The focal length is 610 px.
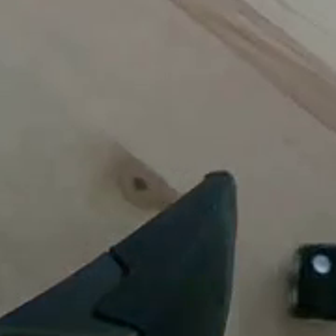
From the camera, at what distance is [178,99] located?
0.131 meters

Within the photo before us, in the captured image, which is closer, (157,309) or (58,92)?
(157,309)

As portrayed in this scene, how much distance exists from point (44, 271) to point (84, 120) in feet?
0.099

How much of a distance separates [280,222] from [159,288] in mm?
59

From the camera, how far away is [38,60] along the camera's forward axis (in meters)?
0.134

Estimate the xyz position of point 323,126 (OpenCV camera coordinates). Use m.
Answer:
(0.033, -0.009, 0.128)

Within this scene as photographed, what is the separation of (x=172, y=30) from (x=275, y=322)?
2.56 inches

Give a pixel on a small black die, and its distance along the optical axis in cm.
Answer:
(333, 282), 11.1 cm

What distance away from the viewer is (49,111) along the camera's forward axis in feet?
0.429

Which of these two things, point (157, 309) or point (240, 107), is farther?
point (240, 107)

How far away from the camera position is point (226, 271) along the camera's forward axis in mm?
98

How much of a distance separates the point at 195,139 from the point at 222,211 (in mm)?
38

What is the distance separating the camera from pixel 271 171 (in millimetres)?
126

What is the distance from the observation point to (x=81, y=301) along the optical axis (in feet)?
0.223

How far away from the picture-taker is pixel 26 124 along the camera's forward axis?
0.427 ft

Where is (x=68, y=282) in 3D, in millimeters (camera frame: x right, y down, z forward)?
(-11, 13, 73)

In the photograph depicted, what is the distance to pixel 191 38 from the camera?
5.30 inches

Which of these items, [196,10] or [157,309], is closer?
[157,309]
